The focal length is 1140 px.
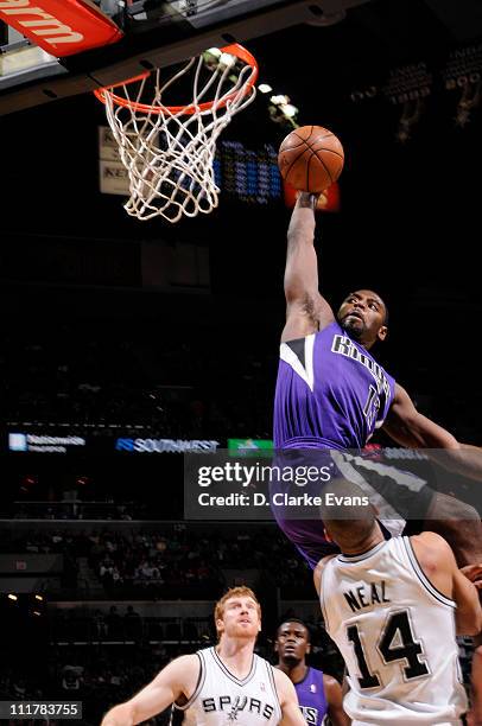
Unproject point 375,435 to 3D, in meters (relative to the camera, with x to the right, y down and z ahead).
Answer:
(1.89, 1.03, 16.02)

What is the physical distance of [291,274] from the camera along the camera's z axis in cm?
477

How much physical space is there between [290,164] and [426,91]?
7516 mm

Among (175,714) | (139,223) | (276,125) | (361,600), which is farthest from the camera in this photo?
(139,223)

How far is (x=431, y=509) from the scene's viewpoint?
14.9 feet

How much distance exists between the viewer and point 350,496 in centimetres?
371

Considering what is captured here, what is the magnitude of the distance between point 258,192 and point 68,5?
32.0 ft

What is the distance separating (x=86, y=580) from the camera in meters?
15.8

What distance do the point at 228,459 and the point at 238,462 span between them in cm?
44

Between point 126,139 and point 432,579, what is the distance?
362 cm

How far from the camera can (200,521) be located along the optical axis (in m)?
16.8

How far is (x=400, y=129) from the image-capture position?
1263 centimetres

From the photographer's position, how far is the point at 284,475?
15.0 ft

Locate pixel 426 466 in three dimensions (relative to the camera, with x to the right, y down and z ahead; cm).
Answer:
(89, 50, 546)

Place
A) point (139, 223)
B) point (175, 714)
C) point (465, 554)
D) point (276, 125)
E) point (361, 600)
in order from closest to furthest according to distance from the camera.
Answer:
point (361, 600), point (465, 554), point (175, 714), point (276, 125), point (139, 223)

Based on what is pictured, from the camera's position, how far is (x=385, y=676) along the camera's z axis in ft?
11.7

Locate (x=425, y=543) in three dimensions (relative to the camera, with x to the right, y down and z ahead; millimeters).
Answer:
(586, 574, 3619)

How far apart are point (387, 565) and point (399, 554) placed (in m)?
0.05

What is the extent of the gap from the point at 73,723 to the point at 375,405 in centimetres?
907

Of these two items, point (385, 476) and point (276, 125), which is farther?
point (276, 125)

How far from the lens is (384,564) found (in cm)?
362

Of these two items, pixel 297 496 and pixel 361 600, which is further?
pixel 297 496

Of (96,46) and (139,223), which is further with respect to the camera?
(139,223)
